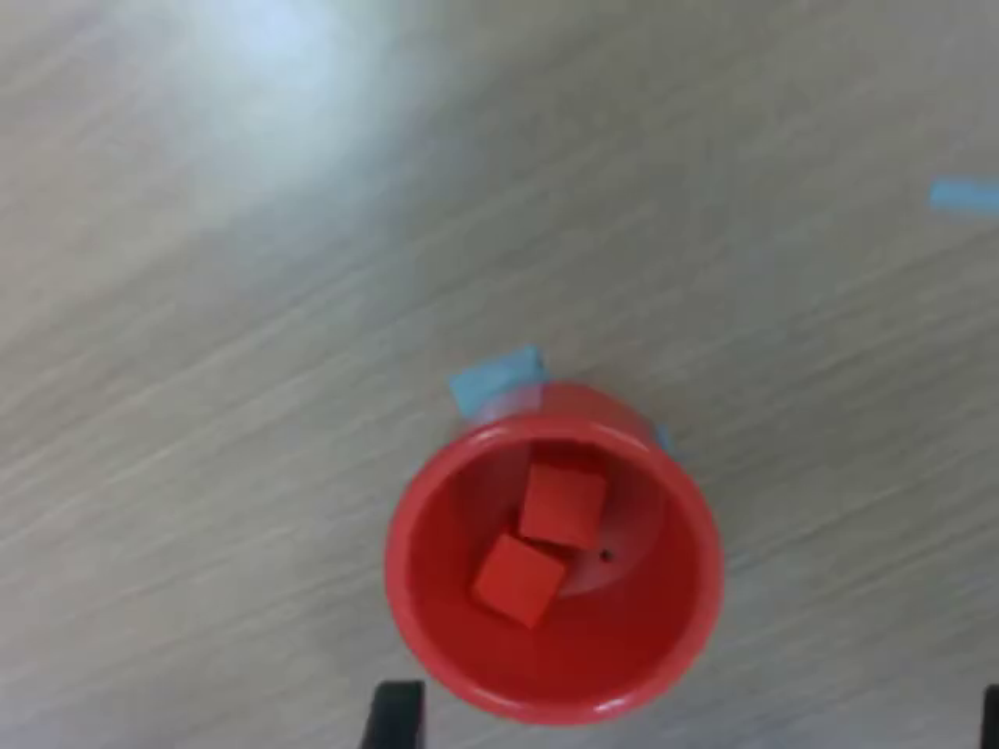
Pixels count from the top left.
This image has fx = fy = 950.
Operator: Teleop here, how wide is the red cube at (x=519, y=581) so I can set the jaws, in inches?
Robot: About 1.0 in
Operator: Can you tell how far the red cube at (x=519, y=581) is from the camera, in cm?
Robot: About 31.3 cm
